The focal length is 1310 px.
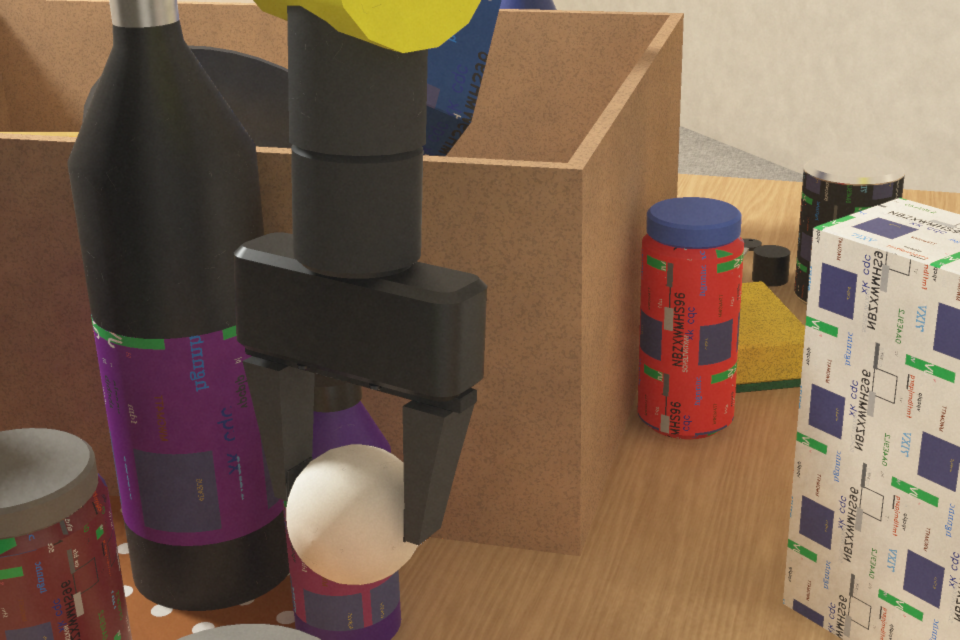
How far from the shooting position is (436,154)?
790mm

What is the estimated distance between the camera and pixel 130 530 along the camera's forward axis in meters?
0.68

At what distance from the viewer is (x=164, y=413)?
0.63m

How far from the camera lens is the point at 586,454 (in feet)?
2.32

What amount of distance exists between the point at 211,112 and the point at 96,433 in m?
0.26

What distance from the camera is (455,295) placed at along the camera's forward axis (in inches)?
18.39

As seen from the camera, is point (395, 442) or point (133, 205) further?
point (395, 442)

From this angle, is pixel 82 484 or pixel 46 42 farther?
pixel 46 42

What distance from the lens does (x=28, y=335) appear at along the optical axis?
75.4cm

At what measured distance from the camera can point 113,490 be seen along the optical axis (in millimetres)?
783

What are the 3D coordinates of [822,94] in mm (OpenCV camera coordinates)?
(1040, -685, 3971)

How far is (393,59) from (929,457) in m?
0.30

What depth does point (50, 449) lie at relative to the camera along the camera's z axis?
589 millimetres

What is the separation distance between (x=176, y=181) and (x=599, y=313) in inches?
9.59

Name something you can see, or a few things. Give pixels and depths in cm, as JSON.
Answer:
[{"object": "jar", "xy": [690, 316], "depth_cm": 79.1}, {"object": "ball", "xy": [350, 515], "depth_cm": 50.7}]

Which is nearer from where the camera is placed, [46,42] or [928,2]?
[46,42]

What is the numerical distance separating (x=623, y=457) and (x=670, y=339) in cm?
7.9

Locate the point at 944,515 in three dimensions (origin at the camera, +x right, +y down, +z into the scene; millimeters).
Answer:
(203, 85, 572)
